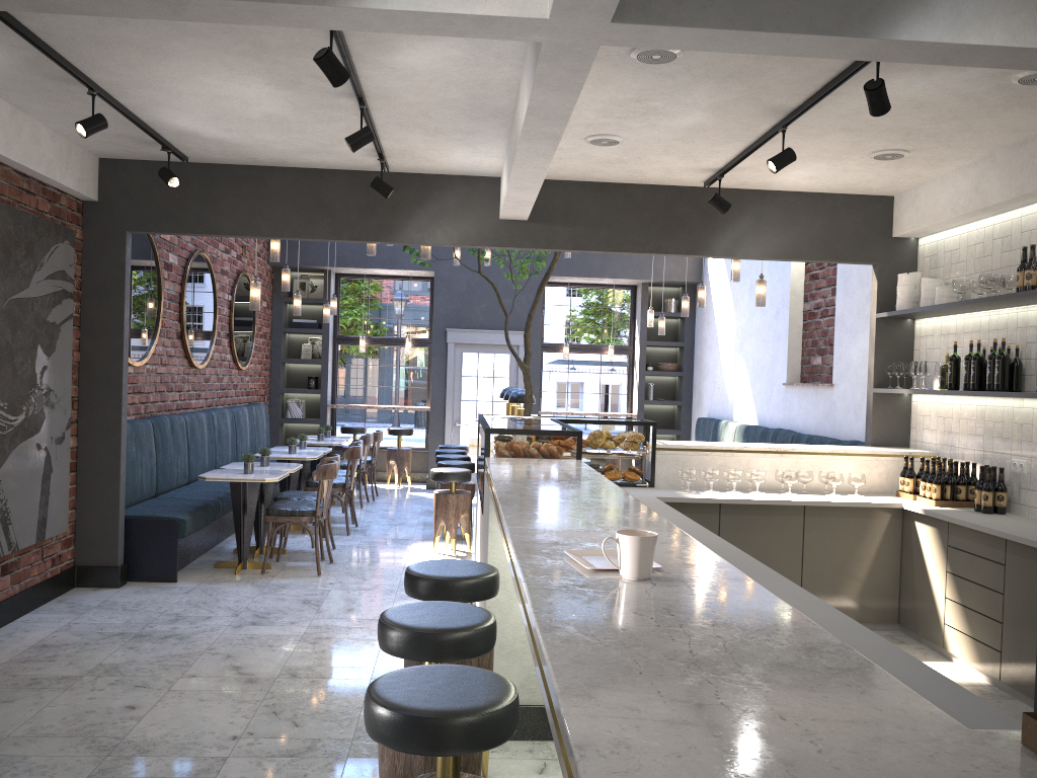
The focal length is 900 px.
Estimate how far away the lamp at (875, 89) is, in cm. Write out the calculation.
Edges: (876, 61), (888, 111)
Actual size ≈ 21.5 cm
Size in pixels = sqrt((888 - 876)^2 + (111 - 61)^2) = 51 px
Distance from the camera = focal length * actual size / size in pixels = 900 * 21.5 / 51 = 379.4 cm
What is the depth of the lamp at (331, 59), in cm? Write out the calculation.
Edges: (330, 31), (348, 80)
Actual size ≈ 21.1 cm
Size in pixels = sqrt((348 - 330)^2 + (80 - 31)^2) = 52 px
Distance from the camera = focal length * actual size / size in pixels = 900 * 21.1 / 52 = 365.2 cm
